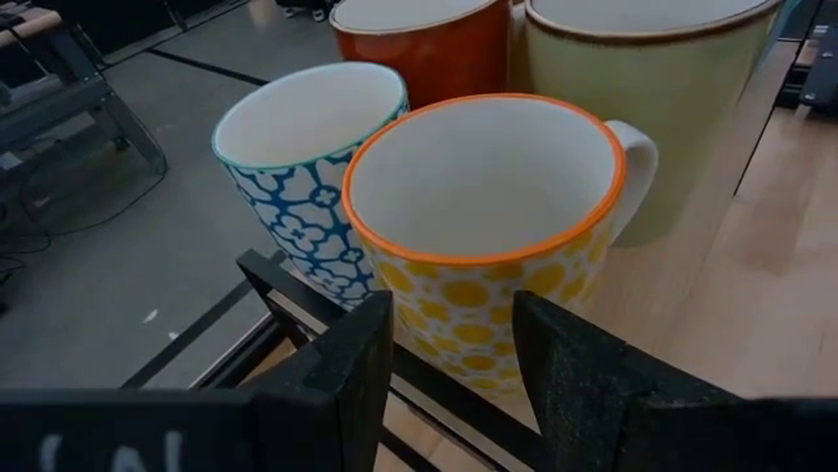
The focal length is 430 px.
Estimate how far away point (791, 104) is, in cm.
50.2
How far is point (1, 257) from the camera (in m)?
2.066
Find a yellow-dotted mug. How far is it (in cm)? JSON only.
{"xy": [485, 236], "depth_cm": 16.7}
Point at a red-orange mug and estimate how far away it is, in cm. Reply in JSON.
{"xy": [426, 46], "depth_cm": 18.7}
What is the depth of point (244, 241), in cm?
182.4
